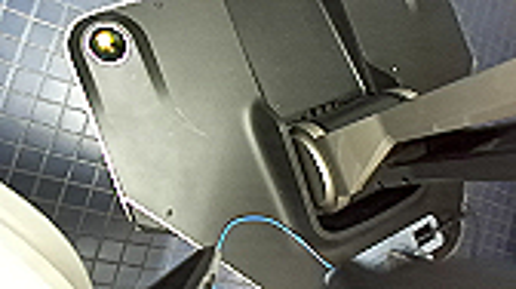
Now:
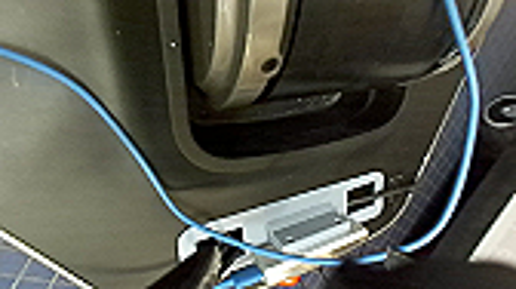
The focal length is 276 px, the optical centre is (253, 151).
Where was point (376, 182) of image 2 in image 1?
[431, 222]
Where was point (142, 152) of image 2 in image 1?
[301, 237]
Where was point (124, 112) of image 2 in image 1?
[291, 221]
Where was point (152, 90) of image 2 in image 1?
[300, 210]
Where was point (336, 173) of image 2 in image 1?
[401, 223]
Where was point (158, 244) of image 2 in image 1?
[316, 281]
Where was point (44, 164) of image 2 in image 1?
[267, 251]
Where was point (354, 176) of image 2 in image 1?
[413, 222]
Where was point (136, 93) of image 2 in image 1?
[295, 213]
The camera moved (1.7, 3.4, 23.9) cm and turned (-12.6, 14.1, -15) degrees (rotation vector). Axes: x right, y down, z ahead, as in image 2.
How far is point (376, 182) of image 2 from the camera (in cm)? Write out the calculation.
Match in image 1: (431, 222)
Lens distortion: small
Without the rotation = (431, 222) rotated by (12.6, -14.1, 15) degrees = (329, 185)
Disparity in x = 329 - 376 = -47 px
Pixels from centre = 329 - 253 = 76 px
Depth = (focal length × move right - pixels from centre × move ahead) / disparity = (276 × 1.7 - 76 × 23.9) / (-47) = (469.2 - 1816.4) / (-47) = -1347.2 / (-47) = 28.7 cm
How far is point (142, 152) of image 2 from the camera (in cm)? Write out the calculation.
Match in image 1: (301, 237)
Lens distortion: small
Without the rotation = (301, 237) rotated by (12.6, -14.1, 15) degrees = (217, 174)
Disparity in x = 217 - 142 = 75 px
Pixels from centre = 217 - 253 = -36 px
Depth = (focal length × move right - pixels from centre × move ahead) / disparity = (276 × 1.7 - (-36) × 23.9) / 75 = (469.2 - (-860.4)) / 75 = 1329.6 / 75 = 17.7 cm
